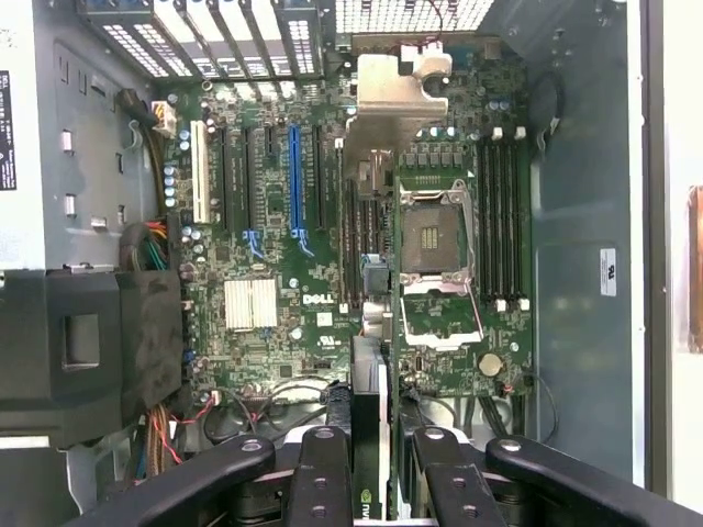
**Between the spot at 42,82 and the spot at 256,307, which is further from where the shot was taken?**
the spot at 256,307

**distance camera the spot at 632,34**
~23.3 cm

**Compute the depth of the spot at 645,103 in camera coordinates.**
~23.4 cm

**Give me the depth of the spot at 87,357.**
~25.2 cm

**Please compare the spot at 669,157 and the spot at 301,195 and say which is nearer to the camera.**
the spot at 669,157

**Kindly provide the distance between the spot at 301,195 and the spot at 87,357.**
~20.4 cm

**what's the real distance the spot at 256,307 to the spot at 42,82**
~21.3 cm

